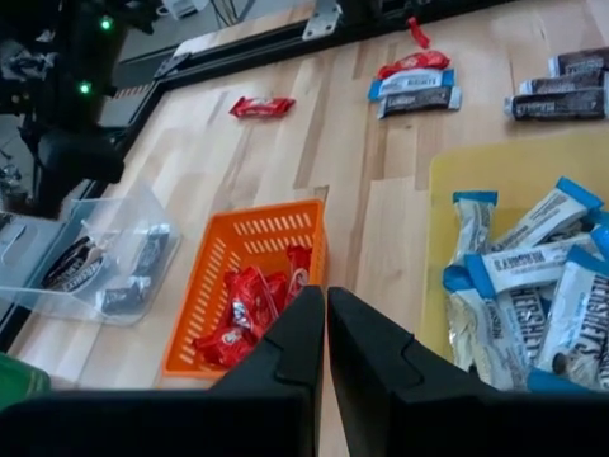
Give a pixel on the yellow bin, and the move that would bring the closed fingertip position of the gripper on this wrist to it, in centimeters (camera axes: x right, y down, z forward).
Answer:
(456, 178), offset (11.3, -5.9, 21.7)

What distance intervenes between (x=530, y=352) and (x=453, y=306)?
0.052 metres

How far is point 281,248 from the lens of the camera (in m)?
0.387

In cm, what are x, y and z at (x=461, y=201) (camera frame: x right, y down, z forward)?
(12.3, -2.1, 32.8)

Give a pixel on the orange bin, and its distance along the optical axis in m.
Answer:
[265,238], 0.384 m

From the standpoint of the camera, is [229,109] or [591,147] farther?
[229,109]

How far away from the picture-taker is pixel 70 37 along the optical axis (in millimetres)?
330

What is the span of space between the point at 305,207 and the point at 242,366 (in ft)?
0.959

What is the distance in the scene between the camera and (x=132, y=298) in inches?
16.39

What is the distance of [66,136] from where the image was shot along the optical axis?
33.6cm

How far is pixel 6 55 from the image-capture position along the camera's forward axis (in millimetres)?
311

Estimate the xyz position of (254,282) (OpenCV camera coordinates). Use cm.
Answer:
(-4.1, 4.4, 33.3)

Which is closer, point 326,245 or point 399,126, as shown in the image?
point 326,245

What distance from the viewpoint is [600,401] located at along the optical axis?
36 millimetres

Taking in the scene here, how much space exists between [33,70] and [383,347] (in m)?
0.377

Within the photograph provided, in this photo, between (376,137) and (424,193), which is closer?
(424,193)

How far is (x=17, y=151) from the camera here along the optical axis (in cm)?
311.6

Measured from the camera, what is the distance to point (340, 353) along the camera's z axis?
88 mm

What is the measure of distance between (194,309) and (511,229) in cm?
25.9
